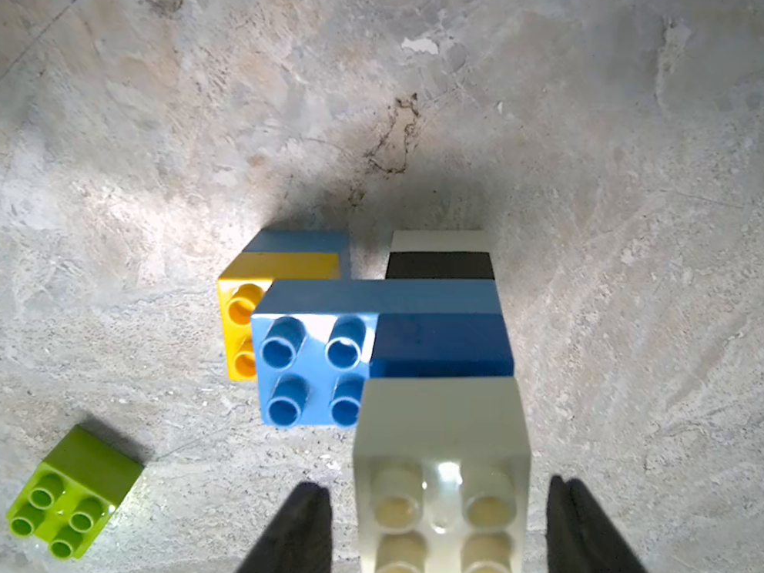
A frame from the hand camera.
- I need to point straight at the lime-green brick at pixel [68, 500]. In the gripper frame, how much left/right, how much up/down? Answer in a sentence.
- Aligning the claw with the lime-green brick at pixel [68, 500] in gripper coordinates takes 14.0 cm left and 9.4 cm down.
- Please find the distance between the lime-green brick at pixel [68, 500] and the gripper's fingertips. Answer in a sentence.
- From the fingertips, the distance to the lime-green brick at pixel [68, 500] comes to 18.2 cm.
